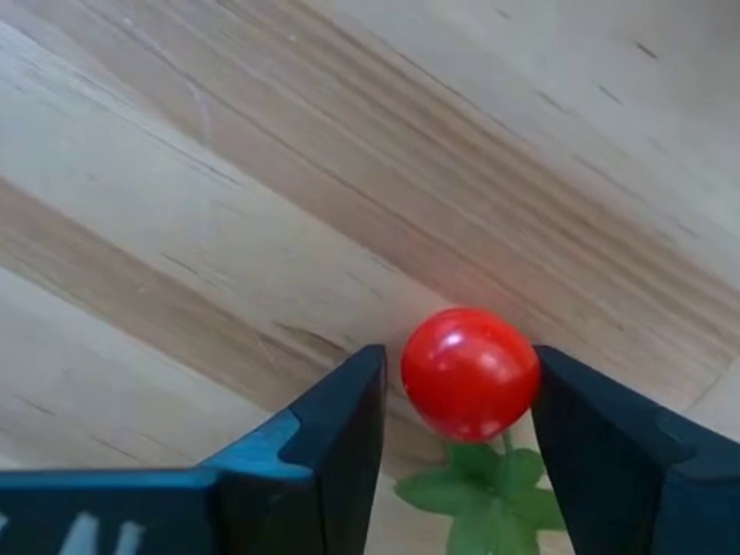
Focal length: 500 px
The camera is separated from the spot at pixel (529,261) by 10 centimeters.
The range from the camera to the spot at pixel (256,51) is 9 centimeters.
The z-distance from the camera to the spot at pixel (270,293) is 10 centimeters.
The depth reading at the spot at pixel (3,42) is 9 centimeters.
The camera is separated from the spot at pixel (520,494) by 12 centimeters.
